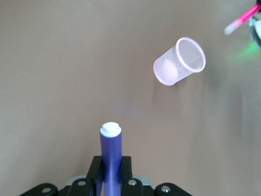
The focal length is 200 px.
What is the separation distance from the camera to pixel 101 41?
0.46m

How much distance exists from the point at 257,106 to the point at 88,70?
63.2 centimetres

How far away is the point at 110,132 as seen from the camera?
141 millimetres

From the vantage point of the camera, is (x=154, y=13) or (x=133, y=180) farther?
(x=154, y=13)

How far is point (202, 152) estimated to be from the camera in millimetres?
512

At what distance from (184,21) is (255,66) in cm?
38.7

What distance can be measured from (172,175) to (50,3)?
0.47 m

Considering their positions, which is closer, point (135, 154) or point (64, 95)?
point (64, 95)

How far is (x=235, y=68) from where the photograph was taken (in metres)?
0.73

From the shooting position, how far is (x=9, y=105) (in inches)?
12.76

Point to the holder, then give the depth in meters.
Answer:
[180, 62], 0.445 meters

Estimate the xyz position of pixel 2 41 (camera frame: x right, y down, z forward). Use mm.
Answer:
(-235, -103, 350)

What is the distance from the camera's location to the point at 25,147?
318mm

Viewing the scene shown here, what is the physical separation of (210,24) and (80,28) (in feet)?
1.74

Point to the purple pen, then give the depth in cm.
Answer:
(111,152), 14.4 cm

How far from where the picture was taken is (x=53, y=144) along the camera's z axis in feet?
1.12

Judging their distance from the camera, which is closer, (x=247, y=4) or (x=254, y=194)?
(x=254, y=194)

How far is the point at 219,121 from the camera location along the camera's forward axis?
1.929 ft

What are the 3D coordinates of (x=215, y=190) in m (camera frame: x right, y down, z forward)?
(0.206, 0.225, 0.490)
